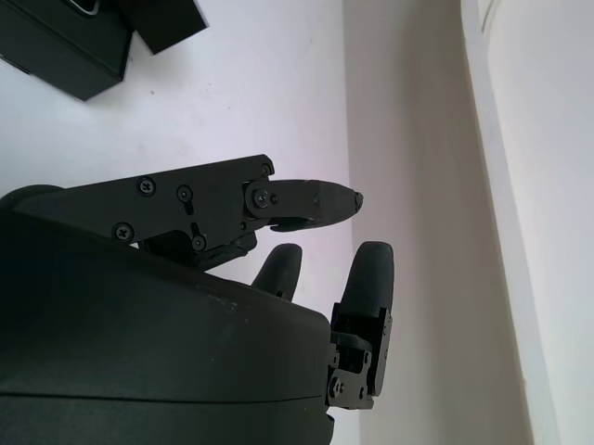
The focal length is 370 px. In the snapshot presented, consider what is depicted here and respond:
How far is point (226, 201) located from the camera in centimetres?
9.2

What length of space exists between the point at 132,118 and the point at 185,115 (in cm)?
5.0

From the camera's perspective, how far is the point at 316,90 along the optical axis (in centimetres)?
52.7

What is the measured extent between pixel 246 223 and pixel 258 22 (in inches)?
14.89

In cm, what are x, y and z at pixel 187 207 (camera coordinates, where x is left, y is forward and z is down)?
(2.7, 8.5, -0.4)

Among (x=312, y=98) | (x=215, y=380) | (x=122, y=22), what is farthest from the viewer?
(x=312, y=98)

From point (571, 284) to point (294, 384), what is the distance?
1.954ft

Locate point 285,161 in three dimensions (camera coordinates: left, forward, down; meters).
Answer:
(0.022, 0.411, -0.070)

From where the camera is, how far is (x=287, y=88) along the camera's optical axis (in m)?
0.443

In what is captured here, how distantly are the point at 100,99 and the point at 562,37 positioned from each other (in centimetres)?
75.0

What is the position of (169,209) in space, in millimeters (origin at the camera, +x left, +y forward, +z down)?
(30, 80, -3)

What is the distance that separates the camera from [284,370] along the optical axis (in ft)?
0.260

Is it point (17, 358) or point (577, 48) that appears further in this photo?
point (577, 48)

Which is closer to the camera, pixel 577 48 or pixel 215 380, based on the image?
pixel 215 380

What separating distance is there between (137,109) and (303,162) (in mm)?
238

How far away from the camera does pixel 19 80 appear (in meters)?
0.178

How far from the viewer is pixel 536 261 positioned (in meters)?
0.543

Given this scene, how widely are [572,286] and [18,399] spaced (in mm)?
646

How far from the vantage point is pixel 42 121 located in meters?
0.185

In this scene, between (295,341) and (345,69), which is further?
(345,69)

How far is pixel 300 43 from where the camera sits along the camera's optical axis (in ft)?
1.625

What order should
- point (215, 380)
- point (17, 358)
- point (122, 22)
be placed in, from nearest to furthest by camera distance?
1. point (17, 358)
2. point (215, 380)
3. point (122, 22)

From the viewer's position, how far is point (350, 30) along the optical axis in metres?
0.690
